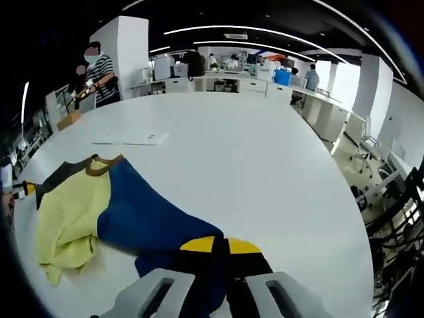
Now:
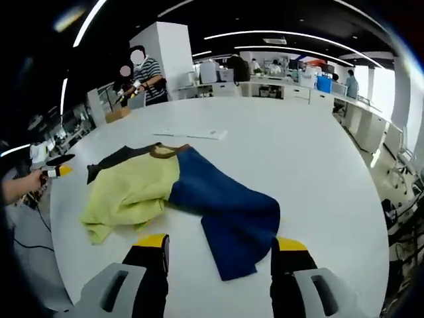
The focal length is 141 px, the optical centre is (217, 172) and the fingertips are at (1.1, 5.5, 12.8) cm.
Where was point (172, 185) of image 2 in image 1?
[98, 218]
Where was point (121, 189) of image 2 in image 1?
[57, 223]
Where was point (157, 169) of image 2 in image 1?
[89, 192]
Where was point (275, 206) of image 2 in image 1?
[217, 237]
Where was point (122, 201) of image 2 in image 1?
[57, 241]
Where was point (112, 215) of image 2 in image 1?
[53, 258]
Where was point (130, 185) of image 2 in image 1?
[64, 218]
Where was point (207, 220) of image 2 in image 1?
[140, 262]
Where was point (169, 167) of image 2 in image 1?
[100, 189]
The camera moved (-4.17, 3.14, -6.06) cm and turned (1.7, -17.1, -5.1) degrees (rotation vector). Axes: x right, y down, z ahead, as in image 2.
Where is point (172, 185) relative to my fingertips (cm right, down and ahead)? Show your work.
In image 1: (98, 218)
Lens distortion: too large to triangulate
Estimated depth ~ 22.8 cm
Right of the camera ~ -7.6 cm
Down from the camera ~ 2.2 cm
Offset = (right, down, depth) - fingertips = (-7.6, 2.2, 22.8) - (1.1, 5.5, 12.8) = (-8.7, -3.3, 10.0) cm
Between the fingers? no
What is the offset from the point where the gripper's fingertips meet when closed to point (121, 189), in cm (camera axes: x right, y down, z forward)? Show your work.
In image 1: (57, 223)
Lens distortion: too large to triangulate
Estimated depth ~ 25.0 cm
Right of the camera ~ -20.6 cm
Down from the camera ~ 3.8 cm
Offset = (right, down, depth) - fingertips = (-20.6, 3.8, 25.0) - (1.1, 5.5, 12.8) = (-21.7, -1.7, 12.2) cm
Between the fingers? no
